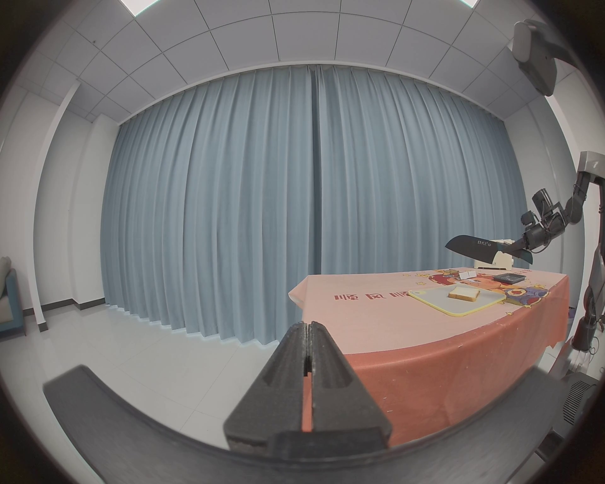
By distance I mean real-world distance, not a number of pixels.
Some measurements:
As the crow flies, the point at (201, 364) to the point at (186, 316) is 53.6 cm.
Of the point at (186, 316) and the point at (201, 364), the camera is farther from the point at (186, 316).
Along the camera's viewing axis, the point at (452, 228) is 118.6 cm out.
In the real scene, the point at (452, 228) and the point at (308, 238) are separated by 134.4 cm, point to point.
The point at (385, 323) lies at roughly 27.1 cm from the camera.
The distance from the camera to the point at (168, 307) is 128.7 cm.
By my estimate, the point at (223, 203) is 128.9 cm from the camera.
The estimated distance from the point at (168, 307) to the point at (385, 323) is 187.8 cm.
